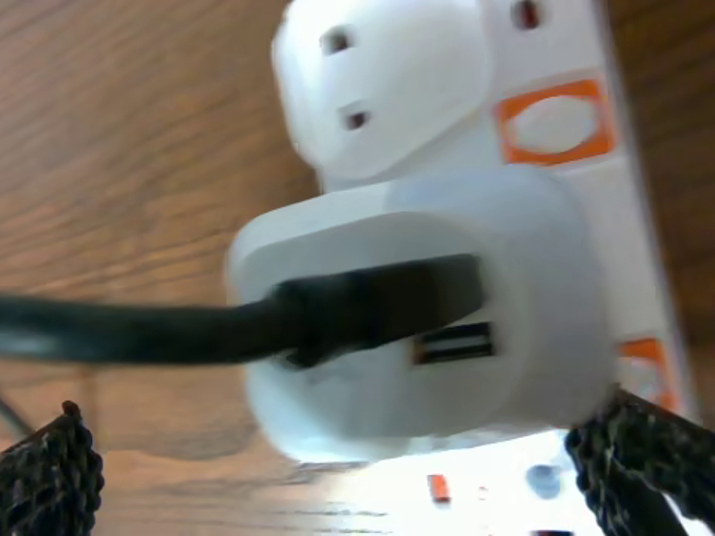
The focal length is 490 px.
- Estimate depth: the white adapter located at (367, 399). Answer in metres. No need to be exact. Format: JSON
- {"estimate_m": 0.08}
- What distance separates the white adapter located at (367, 399) from pixel (662, 459), in metres? No need to be exact. Format: JSON
- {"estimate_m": 0.04}
- Depth-wise, which is further back, pixel (662, 459) or pixel (64, 176)? Format: JSON
- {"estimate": "pixel (64, 176)"}
- What distance separates pixel (64, 176) from pixel (40, 81), in metres? No need to be exact. Format: JSON
- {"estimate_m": 0.04}
- Which is the more faraway one, pixel (441, 435) or pixel (402, 154)? Format: JSON
- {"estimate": "pixel (402, 154)"}
- Give the depth of pixel (416, 349) relative to the camera. Answer in metres. No need to be exact. Format: JSON
- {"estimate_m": 0.08}
- Pixel (402, 154) from pixel (29, 49), distance, in metres? No need to be exact. Format: JSON
- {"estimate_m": 0.17}
- How far is pixel (29, 49) from where the picture was taken, in metres? No need to be exact. Format: JSON
- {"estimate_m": 0.18}
